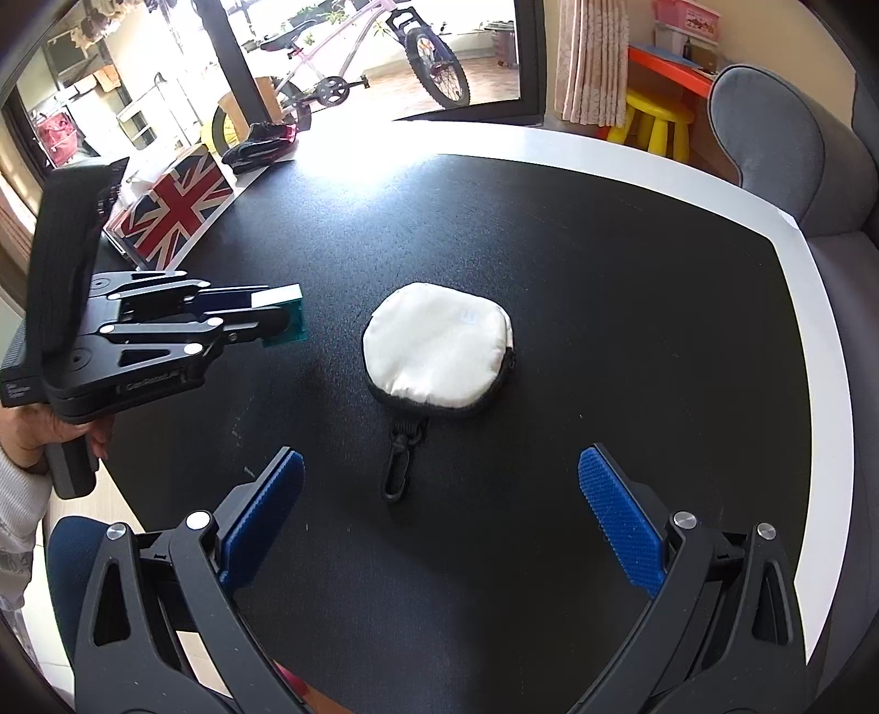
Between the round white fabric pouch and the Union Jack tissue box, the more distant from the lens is the Union Jack tissue box.
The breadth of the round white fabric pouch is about 8.4cm.
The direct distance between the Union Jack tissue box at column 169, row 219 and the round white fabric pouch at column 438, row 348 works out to 40.1cm.
